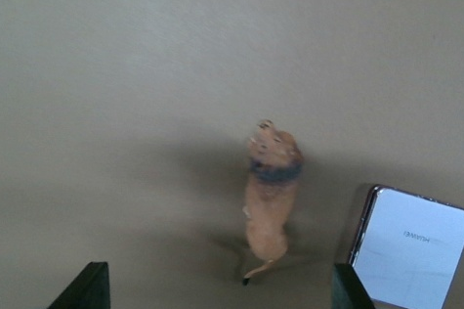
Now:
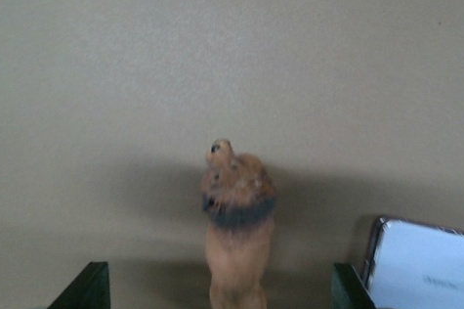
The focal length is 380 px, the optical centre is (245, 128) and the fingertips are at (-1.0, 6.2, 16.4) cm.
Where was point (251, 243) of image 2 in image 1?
[283, 196]
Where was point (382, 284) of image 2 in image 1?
[372, 236]
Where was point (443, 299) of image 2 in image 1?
[418, 249]
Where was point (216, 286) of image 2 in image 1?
[253, 226]
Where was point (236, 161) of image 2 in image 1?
[277, 136]
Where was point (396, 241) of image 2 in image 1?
[386, 204]
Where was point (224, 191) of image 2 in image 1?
[269, 156]
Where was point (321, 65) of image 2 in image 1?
[338, 63]
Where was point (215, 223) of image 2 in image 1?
[258, 179]
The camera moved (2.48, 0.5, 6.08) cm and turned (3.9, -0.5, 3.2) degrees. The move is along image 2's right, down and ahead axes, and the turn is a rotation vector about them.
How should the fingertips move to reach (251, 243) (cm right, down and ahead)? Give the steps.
In image 1: (283, 196)
Lens distortion: small
With the camera's turn undone = (283, 196) rotated by (-3.9, 0.5, -3.2) degrees = (291, 221)
Shift in x = 291 - 251 = 40 px
Pixels from centre = 291 - 245 = 46 px
Depth = (focal length * move right - pixels from centre * move ahead) / shift = (380 * 2.48 - 46 * 6.08) / 40 = (942.4 - 279.68) / 40 = 662.72 / 40 = 16.6 cm
Right of the camera = (x - centre x) * depth / focal length = (251 - 245) * 16.6 / 380 = 0.3 cm
Down from the camera = (y - centre y) * depth / focal length = (243 - 128) * 16.6 / 380 = 5.0 cm
From the fingertips = (right, down, depth) - fingertips = (0.3, 5.0, 16.6) - (-1.0, 6.2, 16.4) = (1.3, -1.2, 0.2) cm
Is that point where the fingertips would close? maybe
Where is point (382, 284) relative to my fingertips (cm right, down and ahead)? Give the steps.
In image 1: (372, 236)
Lens distortion: small
With the camera's turn undone = (372, 236) rotated by (-3.9, 0.5, -3.2) degrees = (385, 257)
Shift in y = 257 - 284 = -27 px
Pixels from centre = 257 - 128 = 129 px
Depth = (focal length * move down - pixels from centre * move ahead) / shift = (380 * 0.5 - 129 * 6.08) / (-27) = (190 - 784.32) / (-27) = -594.32 / (-27) = 22.0 cm
Right of the camera = (x - centre x) * depth / focal length = (382 - 245) * 22.0 / 380 = 7.9 cm
Down from the camera = (y - centre y) * depth / focal length = (284 - 128) * 22.0 / 380 = 9.0 cm
From the fingertips = (right, down, depth) - fingertips = (7.9, 9.0, 22.0) - (-1.0, 6.2, 16.4) = (8.9, 2.8, 5.6) cm
Is that point where the fingertips would close? no
